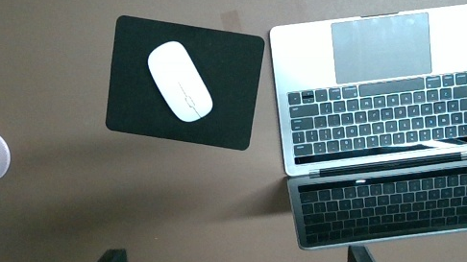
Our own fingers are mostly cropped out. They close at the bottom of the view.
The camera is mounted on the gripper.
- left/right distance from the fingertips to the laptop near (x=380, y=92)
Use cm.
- 17.3 cm to the right
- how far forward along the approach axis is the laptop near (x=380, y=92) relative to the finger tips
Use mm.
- 361 mm
